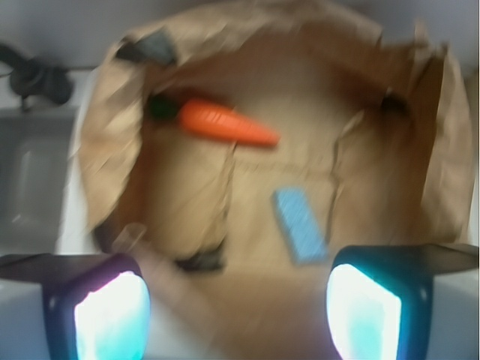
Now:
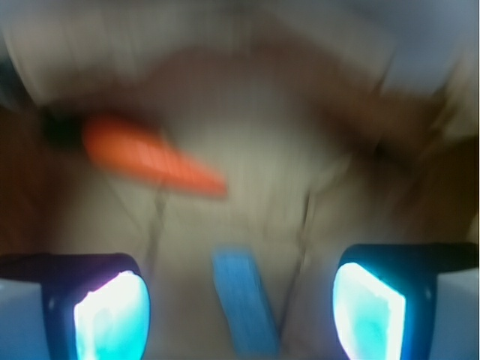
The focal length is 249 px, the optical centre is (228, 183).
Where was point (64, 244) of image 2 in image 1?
[164, 194]
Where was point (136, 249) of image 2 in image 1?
[216, 192]
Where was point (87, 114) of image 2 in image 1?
[176, 99]
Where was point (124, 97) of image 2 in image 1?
[202, 86]
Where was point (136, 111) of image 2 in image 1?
[210, 95]
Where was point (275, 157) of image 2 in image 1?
[310, 120]
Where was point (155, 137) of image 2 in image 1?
[227, 110]
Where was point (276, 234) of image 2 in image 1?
[316, 173]
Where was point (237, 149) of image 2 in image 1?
[282, 116]
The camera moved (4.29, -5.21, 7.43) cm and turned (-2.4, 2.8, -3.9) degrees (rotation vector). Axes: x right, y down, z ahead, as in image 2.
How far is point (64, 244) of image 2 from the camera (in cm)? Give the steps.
Same point in image 1: (164, 194)
Lens distortion: too large to triangulate
Depth ≈ 18.2 cm
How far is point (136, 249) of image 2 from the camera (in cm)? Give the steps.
Same point in image 1: (216, 192)
Lens distortion: small
Without the rotation = (216, 192) rotated by (2.4, -2.8, 3.9) degrees = (204, 180)
Disparity in y = 180 − 249 = -69 px
Pixels from centre = 180 − 183 = -3 px
Depth = (focal length × move down − pixels from centre × move ahead) / disparity = (249 × (-5.21) − (-3) × 7.43) / (-69) = (-1297.29 − (-22.29)) / (-69) = -1275 / (-69) = 18.5 cm
